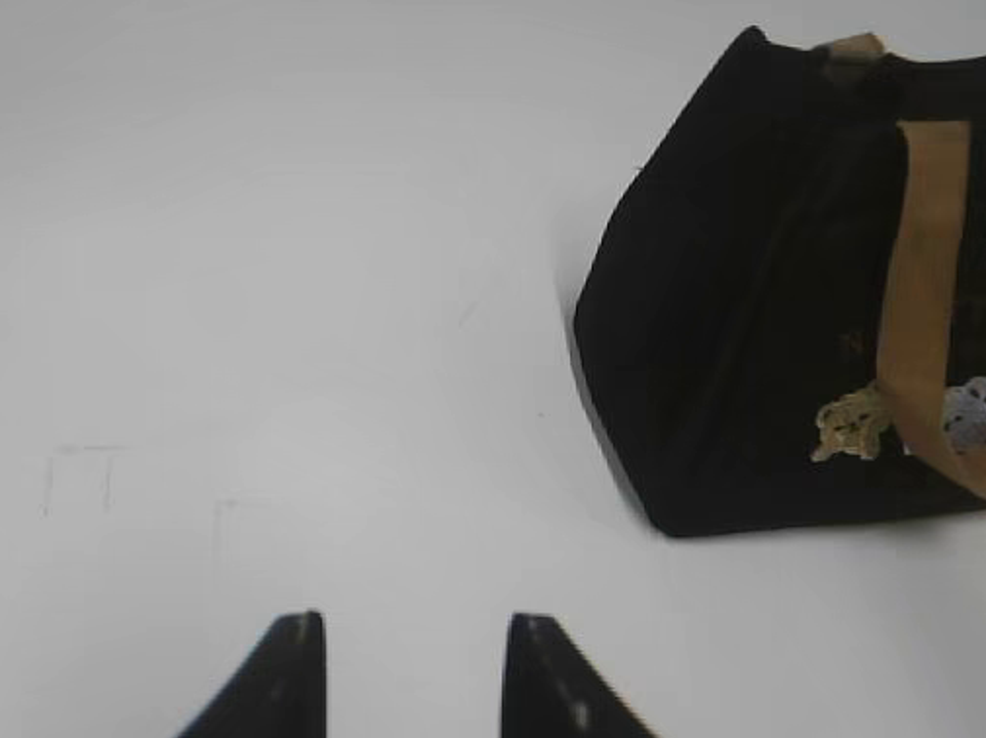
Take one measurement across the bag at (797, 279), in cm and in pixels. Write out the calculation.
Actual size ≈ 20.9 cm
Edge pixels: (797, 49), (797, 526)
Apparent size = 526 - 49 = 477 px
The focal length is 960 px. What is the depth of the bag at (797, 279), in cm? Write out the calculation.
Distance = focal length · actual size / apparent size = 960 · 20.9 / 477 = 42.1 cm
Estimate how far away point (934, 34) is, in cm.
81.0
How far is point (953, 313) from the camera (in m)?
0.379
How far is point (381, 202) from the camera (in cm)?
63.1
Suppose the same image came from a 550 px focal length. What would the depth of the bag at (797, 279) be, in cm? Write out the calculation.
Distance = focal length · actual size / apparent size = 550 · 20.9 / 477 = 24.1 cm
